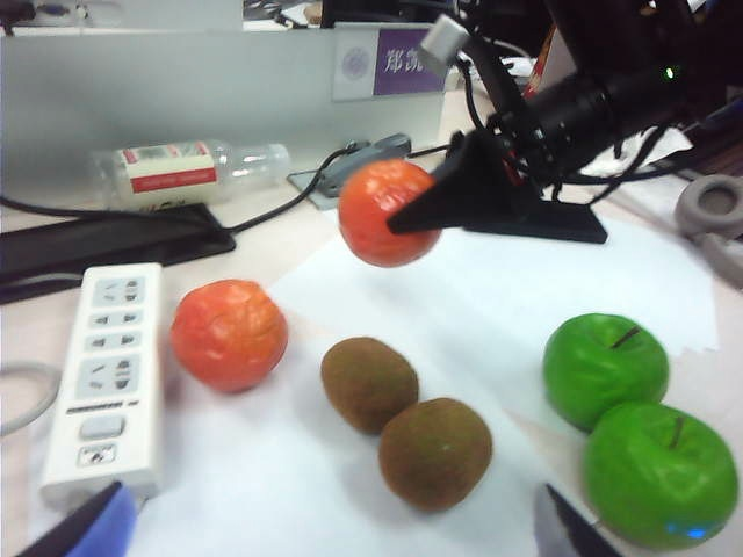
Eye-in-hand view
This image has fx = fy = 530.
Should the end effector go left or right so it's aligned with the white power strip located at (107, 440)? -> left
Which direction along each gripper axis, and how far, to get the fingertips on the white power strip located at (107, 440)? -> Left by 140 mm, down by 136 mm, forward by 143 mm
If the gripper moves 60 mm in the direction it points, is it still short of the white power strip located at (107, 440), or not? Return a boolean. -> True
